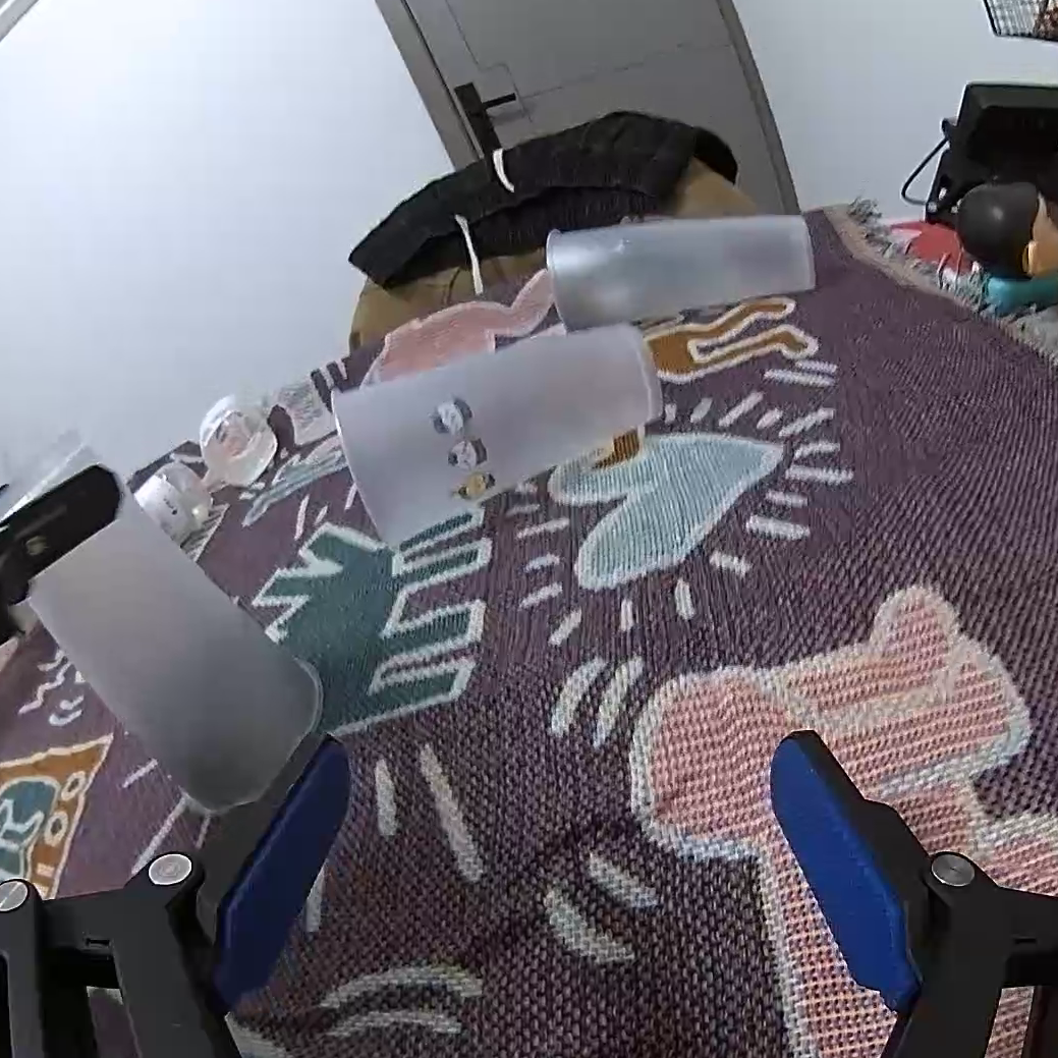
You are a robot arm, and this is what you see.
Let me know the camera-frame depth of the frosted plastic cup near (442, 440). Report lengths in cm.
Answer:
27.5 centimeters
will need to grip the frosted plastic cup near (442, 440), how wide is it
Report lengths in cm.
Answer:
6.5 centimeters
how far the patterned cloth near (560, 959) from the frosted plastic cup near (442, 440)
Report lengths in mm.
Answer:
215 millimeters
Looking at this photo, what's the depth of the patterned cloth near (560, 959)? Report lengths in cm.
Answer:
14.0 centimeters
